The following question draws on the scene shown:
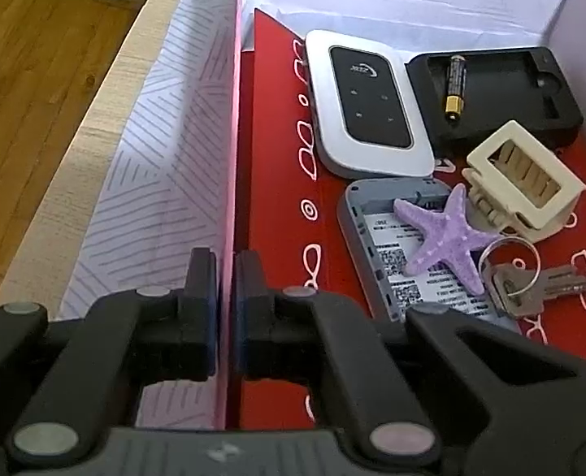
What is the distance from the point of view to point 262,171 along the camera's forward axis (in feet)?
0.841

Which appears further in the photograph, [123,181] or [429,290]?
[123,181]

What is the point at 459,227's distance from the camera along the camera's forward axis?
10.29 inches

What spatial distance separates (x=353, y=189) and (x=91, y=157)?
0.427 feet

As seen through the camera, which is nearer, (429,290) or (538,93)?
(429,290)

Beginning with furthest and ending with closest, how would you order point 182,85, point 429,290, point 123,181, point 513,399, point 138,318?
point 182,85, point 123,181, point 429,290, point 138,318, point 513,399

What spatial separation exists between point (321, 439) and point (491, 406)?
0.021 metres

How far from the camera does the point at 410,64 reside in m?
0.326

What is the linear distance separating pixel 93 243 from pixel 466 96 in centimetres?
20.4

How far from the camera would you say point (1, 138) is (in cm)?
111.8

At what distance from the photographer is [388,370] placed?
0.254 ft

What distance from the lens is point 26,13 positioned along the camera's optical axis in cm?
131.6

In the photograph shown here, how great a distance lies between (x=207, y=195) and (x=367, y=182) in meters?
0.073

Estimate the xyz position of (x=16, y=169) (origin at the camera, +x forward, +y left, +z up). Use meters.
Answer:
(1.087, 0.527, 0.120)

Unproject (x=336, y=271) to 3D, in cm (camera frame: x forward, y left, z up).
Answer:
(25.2, -1.8, -1.4)

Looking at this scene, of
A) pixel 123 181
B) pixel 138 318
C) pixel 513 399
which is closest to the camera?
pixel 513 399

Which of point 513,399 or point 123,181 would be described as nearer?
point 513,399

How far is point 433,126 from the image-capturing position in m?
0.304

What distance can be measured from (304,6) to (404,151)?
0.348 ft

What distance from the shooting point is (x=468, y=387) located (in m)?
0.074

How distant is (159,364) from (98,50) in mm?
1318

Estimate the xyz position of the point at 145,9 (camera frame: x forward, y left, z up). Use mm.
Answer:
(356, 91, 142)

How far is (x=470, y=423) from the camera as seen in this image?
7.3 cm
